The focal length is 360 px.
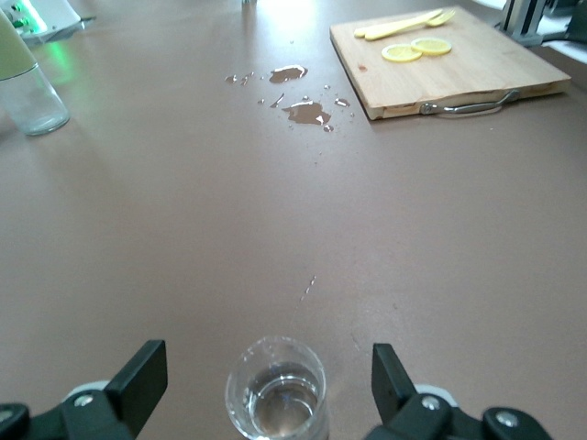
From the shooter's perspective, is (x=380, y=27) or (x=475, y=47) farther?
(x=380, y=27)

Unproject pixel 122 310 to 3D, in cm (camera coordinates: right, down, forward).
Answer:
(-13.8, 7.1, 28.1)

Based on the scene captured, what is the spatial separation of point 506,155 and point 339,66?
308 millimetres

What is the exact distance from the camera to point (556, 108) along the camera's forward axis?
40.4cm

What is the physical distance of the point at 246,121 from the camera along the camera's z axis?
47.3 cm

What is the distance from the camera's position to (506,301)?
245mm

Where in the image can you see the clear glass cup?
(275,390)

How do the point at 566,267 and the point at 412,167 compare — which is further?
the point at 412,167

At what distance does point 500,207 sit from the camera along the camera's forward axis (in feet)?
1.010

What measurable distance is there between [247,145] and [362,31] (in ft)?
1.064

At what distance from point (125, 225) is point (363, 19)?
0.625 metres

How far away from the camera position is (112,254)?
0.327m

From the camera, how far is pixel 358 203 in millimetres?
333

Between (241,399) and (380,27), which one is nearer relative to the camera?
(241,399)

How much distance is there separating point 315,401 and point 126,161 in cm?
36.6

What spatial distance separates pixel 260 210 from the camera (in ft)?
1.128

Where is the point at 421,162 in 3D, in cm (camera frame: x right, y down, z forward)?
(12.9, -6.1, 36.5)

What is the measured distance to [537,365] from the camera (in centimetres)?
21.3
